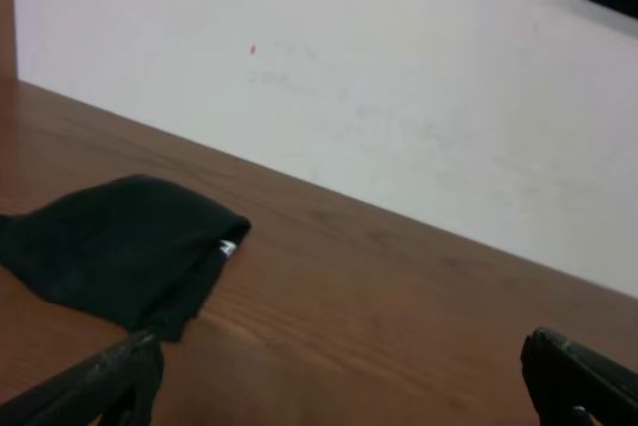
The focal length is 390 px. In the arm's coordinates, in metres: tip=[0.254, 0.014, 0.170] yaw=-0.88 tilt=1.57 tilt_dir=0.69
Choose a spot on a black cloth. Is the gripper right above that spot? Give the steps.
Black cloth: at (119, 252)
Spot straight below the gripper: below the image
Error right in the image ≈ -0.138 m
Error up in the image ≈ 0.194 m
Image right, in the arm's axes = (cos(yaw), sin(yaw)) = (cos(-0.88), sin(-0.88)) = (0.637, -0.771)
Image up, in the arm's axes = (-sin(yaw), cos(yaw)) = (0.771, 0.637)
Move = error right × image right + error up × image up = -0.138 × (0.637, -0.771) + 0.194 × (0.771, 0.637) = (0.062, 0.230) m
Goal = tip + move = (0.254, 0.014) + (0.062, 0.230) = (0.316, 0.244) m
Distance to move = √(0.062² + 0.230²) = 0.238 m
Lined up (within 0.02 m)? 0.238 ≥ 0.02, so no
